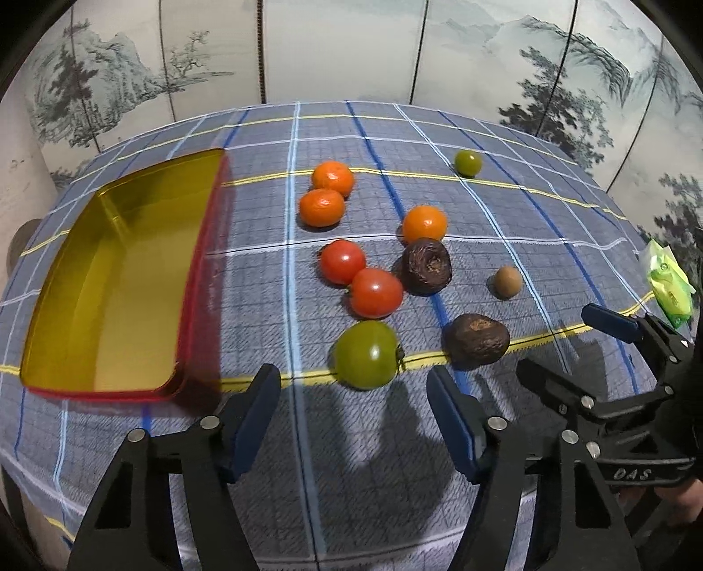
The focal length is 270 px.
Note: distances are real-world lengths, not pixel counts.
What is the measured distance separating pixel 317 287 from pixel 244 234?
0.287 feet

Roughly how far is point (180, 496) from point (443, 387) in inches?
6.15

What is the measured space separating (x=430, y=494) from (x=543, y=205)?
1.232ft

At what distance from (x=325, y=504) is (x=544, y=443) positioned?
110mm

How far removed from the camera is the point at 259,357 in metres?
0.158

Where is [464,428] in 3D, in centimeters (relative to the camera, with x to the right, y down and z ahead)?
(3.5, 4.1, 7.2)

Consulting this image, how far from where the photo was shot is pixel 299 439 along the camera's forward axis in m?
0.132

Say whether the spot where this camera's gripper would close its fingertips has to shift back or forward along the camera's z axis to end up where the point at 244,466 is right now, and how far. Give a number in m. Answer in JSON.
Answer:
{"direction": "back", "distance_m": 0.066}

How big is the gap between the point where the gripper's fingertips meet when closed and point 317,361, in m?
0.036

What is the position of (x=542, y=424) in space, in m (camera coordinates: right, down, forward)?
(0.133, 0.089, 0.139)

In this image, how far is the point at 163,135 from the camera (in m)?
0.380

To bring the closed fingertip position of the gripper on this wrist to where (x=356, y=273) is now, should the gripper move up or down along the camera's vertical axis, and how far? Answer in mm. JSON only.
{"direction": "up", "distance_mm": 50}

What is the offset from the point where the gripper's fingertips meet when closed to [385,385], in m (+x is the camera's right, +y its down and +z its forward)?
(0.020, 0.017, 0.023)

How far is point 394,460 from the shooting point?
5.01 inches

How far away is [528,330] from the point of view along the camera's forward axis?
181 millimetres

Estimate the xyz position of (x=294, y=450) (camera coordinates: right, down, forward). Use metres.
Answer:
(-0.031, 0.084, 0.128)

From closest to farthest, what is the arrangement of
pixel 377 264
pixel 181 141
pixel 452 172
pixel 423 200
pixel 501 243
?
pixel 377 264 < pixel 501 243 < pixel 423 200 < pixel 452 172 < pixel 181 141

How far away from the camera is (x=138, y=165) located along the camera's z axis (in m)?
0.307

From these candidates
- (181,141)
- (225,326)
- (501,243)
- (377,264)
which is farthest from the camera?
(181,141)

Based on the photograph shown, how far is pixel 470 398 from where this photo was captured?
85 millimetres

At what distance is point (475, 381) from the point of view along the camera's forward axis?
0.157m

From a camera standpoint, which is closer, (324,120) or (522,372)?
(522,372)

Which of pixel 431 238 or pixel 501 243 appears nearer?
pixel 431 238

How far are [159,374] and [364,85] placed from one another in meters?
0.938

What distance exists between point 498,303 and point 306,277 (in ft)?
0.496

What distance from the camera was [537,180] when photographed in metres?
0.344
